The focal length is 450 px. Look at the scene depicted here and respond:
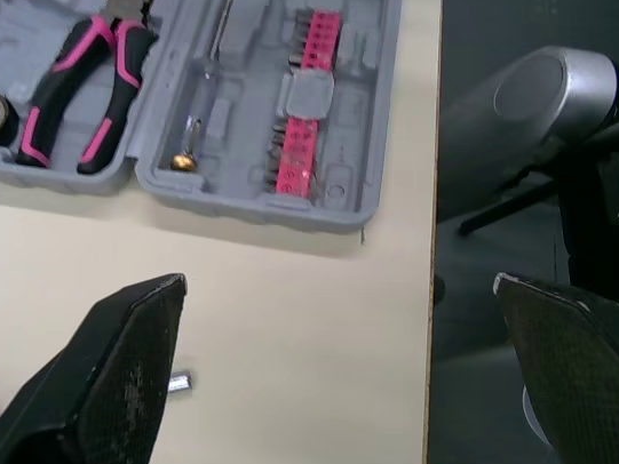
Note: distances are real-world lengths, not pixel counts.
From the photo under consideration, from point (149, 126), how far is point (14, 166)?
6.7 cm

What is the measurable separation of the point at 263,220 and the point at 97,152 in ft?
0.288

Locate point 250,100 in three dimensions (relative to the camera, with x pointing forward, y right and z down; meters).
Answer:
(0.249, -0.033, -0.073)

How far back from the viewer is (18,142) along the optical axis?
23.6 centimetres

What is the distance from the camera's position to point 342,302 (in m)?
0.218

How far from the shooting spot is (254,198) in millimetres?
226

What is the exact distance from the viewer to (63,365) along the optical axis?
0.062 meters

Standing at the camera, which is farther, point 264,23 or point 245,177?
point 264,23

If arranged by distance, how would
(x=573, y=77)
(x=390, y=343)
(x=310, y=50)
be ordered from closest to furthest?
(x=390, y=343), (x=310, y=50), (x=573, y=77)

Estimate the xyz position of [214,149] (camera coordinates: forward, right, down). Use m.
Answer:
(0.235, -0.049, -0.043)

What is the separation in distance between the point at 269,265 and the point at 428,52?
169 mm

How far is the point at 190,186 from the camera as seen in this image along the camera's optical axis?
0.214 meters

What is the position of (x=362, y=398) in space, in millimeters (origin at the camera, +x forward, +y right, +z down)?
(203, 24, 76)

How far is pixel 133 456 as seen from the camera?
0.224ft

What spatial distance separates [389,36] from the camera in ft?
0.862

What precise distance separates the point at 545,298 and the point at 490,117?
337 mm

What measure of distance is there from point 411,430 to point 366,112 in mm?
165

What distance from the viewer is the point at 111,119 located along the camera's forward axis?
22.8 centimetres

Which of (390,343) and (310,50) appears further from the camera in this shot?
(310,50)

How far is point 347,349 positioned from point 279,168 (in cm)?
9.4

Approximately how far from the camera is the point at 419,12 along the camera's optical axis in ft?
0.956

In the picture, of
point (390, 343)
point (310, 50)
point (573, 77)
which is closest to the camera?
point (390, 343)

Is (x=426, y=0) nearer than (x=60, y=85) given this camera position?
No
